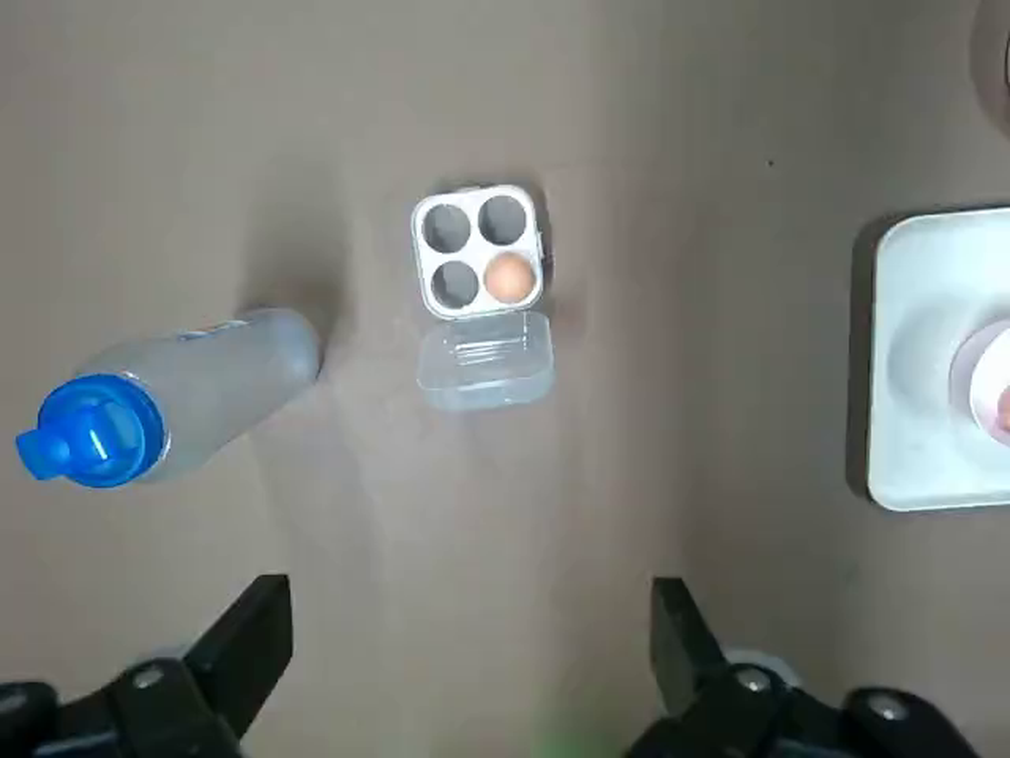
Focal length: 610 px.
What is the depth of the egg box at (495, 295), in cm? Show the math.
Real size: about 10.0 cm
Endpoints: (425, 303), (541, 291)
Size in pixels = sqrt((541 - 425)^2 + (303 - 291)^2) = 117 px
Distance = focal length * real size / size in pixels = 610 * 10.0 / 117 = 52.1 cm
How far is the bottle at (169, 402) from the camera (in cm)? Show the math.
Real size: about 8.3 cm
Endpoints: (154, 338), (186, 470)
Size in pixels = sqrt((186 - 154)^2 + (470 - 338)^2) = 136 px
Distance = focal length * real size / size in pixels = 610 * 8.3 / 136 = 37.2 cm
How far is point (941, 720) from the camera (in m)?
0.085
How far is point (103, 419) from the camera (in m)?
0.325
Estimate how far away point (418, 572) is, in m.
0.613
